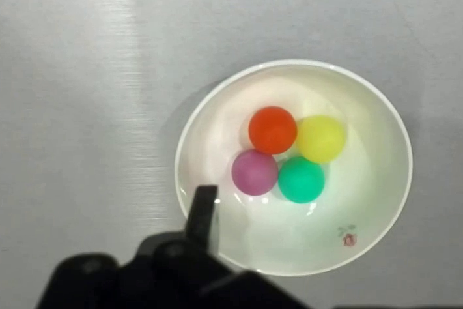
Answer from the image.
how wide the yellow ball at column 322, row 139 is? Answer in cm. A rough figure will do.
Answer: 4 cm.
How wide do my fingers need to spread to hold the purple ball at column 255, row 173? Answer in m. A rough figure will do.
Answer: 0.04 m.
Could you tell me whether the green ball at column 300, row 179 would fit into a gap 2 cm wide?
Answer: No.
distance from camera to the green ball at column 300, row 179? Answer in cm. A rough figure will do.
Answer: 39 cm.
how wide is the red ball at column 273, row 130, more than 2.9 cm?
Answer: Yes.
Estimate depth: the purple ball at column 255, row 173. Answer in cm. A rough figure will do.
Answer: 39 cm.
